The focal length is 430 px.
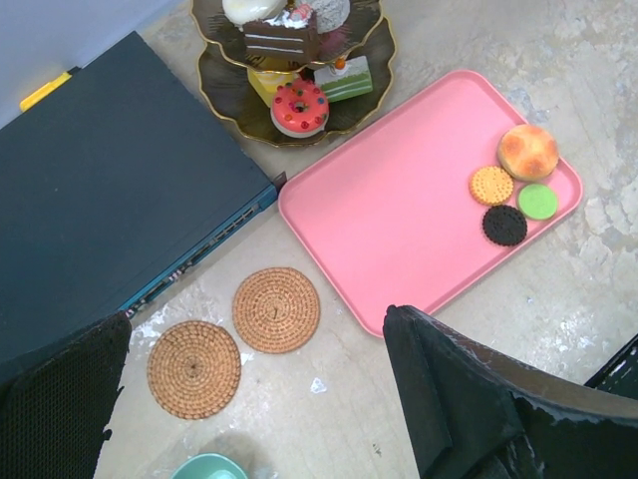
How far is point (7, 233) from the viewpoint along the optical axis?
47.1 cm

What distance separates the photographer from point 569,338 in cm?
48.0

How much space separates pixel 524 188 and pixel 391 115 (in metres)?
0.18

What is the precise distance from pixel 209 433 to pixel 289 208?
270 millimetres

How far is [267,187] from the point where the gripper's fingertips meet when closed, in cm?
34.9

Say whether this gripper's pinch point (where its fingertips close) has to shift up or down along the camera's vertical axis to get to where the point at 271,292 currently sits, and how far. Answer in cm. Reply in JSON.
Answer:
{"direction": "down", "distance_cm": 3.5}

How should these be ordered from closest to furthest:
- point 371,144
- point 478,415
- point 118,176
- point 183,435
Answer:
point 478,415, point 183,435, point 118,176, point 371,144

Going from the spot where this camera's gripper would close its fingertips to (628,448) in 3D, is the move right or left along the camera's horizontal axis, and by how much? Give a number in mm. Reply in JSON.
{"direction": "right", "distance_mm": 55}

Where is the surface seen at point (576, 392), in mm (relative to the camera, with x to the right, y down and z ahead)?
(44, 26, 75)

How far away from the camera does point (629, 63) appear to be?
22.16 inches

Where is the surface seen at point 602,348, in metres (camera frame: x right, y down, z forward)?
(0.303, 0.117, 0.478)

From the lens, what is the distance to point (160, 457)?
450 mm

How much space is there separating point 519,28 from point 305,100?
0.31 meters

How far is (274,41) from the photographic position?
40.1cm

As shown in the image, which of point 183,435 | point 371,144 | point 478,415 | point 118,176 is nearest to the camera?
point 478,415

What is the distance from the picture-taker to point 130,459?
45.0 cm

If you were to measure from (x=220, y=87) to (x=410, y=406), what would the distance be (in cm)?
48.7

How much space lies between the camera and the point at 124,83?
51.8 centimetres

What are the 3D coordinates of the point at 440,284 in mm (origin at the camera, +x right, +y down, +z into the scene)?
(135, 51, 494)

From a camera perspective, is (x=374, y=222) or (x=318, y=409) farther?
(x=374, y=222)

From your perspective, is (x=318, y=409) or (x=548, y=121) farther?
(x=548, y=121)

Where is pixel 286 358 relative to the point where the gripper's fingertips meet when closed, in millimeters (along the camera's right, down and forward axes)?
(-18, 107, 329)

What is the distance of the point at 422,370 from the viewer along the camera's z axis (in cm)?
11.5

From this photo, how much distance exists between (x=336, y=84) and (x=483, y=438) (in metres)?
0.48

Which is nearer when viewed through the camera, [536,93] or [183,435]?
[183,435]

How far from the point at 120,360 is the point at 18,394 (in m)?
0.05

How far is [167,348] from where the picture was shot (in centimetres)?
47.5
